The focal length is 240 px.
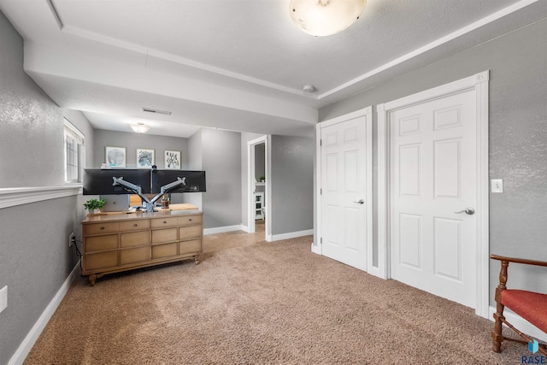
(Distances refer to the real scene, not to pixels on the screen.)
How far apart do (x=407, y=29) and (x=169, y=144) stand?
540 centimetres

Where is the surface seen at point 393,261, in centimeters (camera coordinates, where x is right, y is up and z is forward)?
(135, -88, 270)

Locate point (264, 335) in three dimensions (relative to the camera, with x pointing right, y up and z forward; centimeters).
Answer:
(-7, -111, 175)

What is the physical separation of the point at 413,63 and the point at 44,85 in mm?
3372

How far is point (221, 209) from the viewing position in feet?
17.7

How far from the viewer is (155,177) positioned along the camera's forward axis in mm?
3346

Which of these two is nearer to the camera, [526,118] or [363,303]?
[526,118]

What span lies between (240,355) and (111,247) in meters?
2.02

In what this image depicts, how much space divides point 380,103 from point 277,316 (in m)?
2.47

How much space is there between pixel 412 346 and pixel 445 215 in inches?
47.7

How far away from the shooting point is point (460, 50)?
208cm

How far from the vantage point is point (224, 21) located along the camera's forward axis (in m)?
1.75

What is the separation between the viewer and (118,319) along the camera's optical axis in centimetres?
196

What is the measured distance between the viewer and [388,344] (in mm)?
1648

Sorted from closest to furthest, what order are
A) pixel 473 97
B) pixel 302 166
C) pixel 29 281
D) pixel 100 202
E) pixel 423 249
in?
pixel 29 281 < pixel 473 97 < pixel 423 249 < pixel 100 202 < pixel 302 166

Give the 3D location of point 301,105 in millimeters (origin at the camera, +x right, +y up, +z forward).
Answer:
(400, 1108, 3459)

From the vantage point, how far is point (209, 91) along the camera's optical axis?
2.70m

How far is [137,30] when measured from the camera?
182 cm

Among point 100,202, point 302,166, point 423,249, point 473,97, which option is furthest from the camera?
point 302,166

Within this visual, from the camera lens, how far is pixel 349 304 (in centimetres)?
218

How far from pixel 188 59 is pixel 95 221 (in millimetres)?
1989

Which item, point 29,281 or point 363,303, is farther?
point 363,303

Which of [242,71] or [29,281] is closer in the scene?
[29,281]
